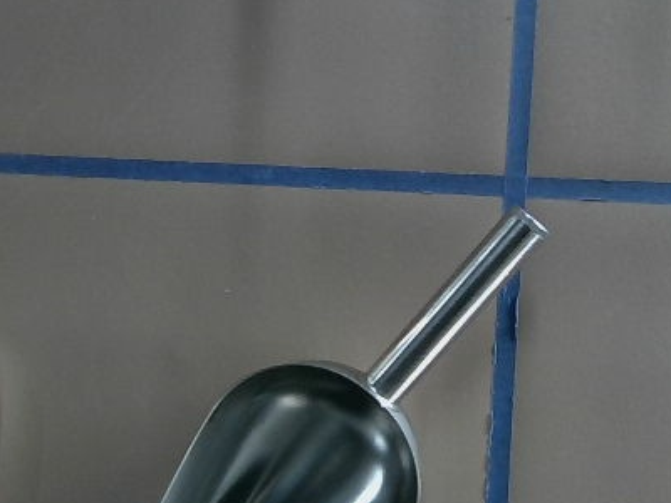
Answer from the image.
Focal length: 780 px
Kindly provide the distance between the surface at (423, 171) and the surface at (192, 232). Round it. Tell me briefly.
It comes to 12 cm.
From this vantage point, how far off is the surface at (192, 232)? Round it. Tell me briefly.
38 cm from the camera.
In this picture, how far from the camera is the surface at (465, 197)? Round it. Tell me briefly.
It's roughly 36 cm from the lens.
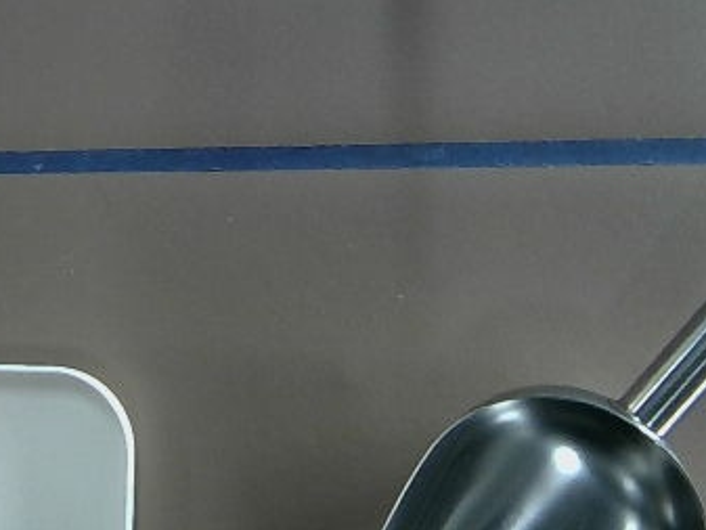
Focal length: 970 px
Kindly provide the distance between the surface at (227, 260) and the surface at (200, 420). Round it. Tell me briefly.
It comes to 7 cm.
From this vantage point, how far off is the surface at (294, 74)? Round it. Tell me briefly.
40 cm from the camera.
In this picture, how far from the camera is the surface at (63, 1)? Round it. Tell me briefly.
It's roughly 41 cm from the lens.
